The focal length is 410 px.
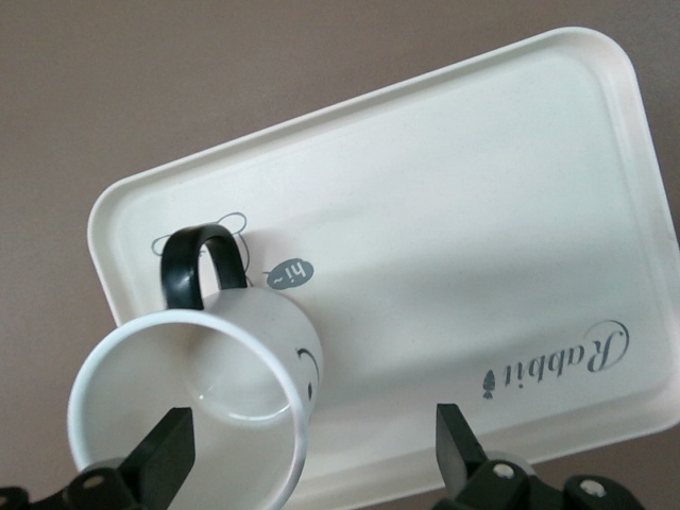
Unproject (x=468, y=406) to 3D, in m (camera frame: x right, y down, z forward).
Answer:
(0.073, 0.086, 0.240)

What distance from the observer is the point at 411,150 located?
0.749ft

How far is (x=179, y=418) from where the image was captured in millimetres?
140

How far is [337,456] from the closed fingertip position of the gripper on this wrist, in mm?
99

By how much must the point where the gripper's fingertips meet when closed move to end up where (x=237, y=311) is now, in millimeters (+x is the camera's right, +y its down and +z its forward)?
(-34, -40, 10)

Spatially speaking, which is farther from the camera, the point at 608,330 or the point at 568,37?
the point at 608,330

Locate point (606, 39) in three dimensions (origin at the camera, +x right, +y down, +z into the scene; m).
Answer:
(0.133, -0.112, 0.207)

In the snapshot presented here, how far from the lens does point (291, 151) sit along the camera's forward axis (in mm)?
232

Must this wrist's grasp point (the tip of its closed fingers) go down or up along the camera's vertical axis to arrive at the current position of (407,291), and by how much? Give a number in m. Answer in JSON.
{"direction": "up", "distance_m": 0.044}

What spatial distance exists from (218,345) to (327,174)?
4.68 inches

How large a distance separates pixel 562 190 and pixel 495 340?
3.59 inches

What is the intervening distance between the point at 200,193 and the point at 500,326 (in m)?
0.19

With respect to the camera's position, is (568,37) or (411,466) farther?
(411,466)

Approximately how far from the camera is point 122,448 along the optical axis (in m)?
0.18

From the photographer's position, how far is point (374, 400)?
0.24 metres

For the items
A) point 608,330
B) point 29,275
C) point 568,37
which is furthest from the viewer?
point 29,275

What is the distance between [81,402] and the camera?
0.16 metres

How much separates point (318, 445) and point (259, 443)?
3.9 centimetres

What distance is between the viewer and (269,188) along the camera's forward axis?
0.772ft

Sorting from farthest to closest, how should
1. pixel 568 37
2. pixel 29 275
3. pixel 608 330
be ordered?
pixel 29 275, pixel 608 330, pixel 568 37

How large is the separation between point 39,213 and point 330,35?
20.3cm

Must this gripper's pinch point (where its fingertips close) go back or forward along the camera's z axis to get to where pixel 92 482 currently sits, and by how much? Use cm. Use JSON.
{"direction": "back", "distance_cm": 6.2}

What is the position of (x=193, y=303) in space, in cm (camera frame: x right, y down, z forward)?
(-6.1, 1.8, 16.9)

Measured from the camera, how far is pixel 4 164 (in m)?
0.25

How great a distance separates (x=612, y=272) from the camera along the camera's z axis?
0.23 metres

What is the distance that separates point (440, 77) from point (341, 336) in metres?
0.15
